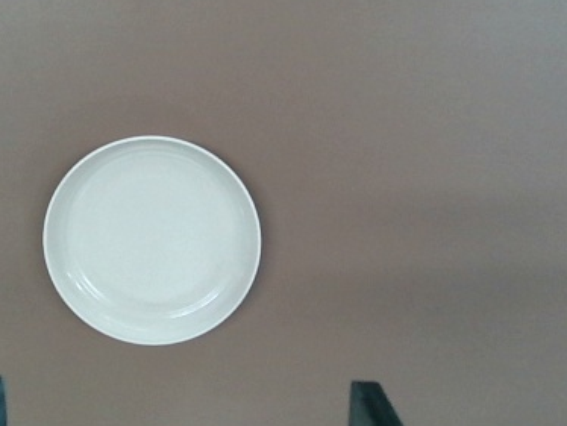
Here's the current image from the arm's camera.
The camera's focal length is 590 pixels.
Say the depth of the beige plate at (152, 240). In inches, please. It's 21.6 in away.
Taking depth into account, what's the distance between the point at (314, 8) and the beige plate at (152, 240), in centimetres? Estimated: 25.9 cm.
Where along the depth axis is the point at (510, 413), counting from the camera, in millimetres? Around 632 mm.
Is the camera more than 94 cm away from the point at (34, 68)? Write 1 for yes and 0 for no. 0
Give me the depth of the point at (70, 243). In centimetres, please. I'd estimate 53.6 cm.
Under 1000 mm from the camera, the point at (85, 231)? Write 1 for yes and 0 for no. 1
